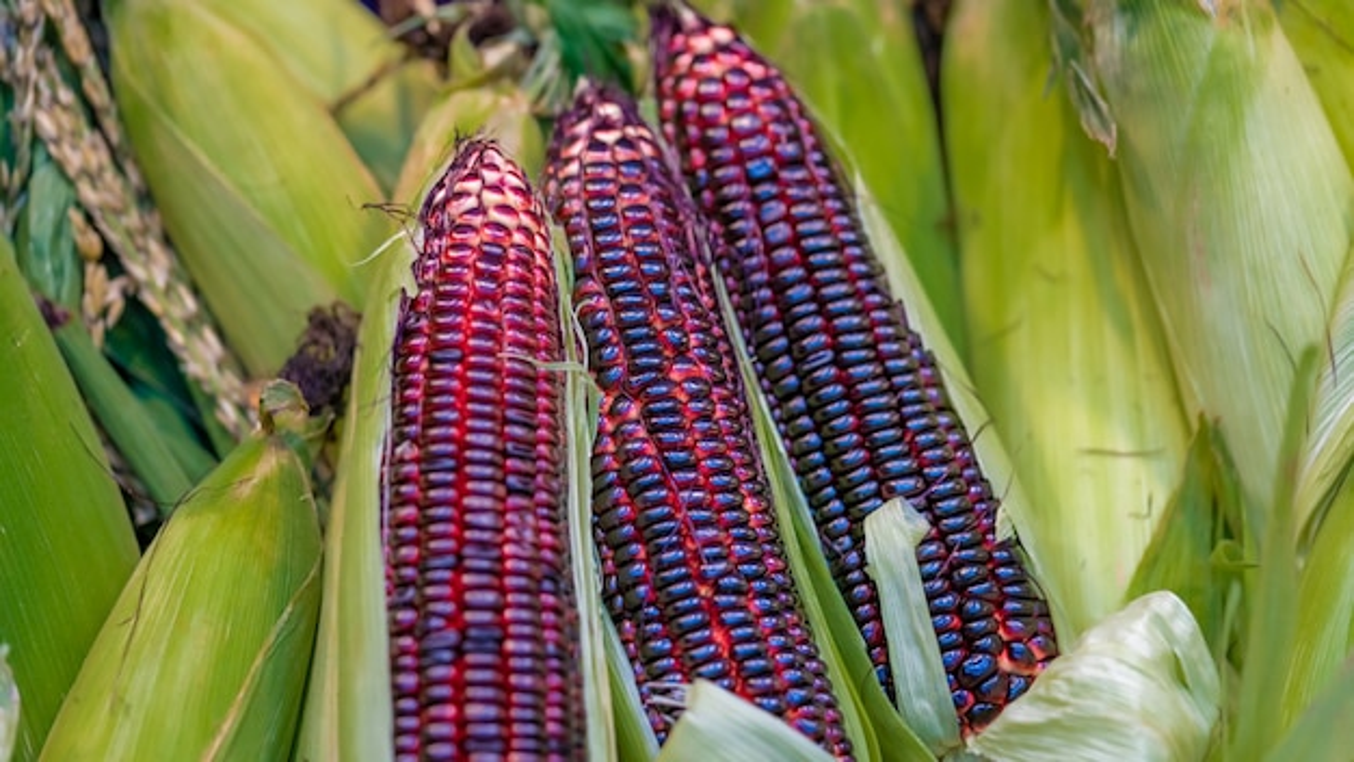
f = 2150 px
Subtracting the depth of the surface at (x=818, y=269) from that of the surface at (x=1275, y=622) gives -3in.
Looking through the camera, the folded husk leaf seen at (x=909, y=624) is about 21in away.
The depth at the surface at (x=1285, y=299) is 23in.
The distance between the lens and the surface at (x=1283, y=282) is 23in.
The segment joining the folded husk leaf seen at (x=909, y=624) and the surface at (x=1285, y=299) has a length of 6in.
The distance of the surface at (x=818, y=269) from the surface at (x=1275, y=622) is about 6in.
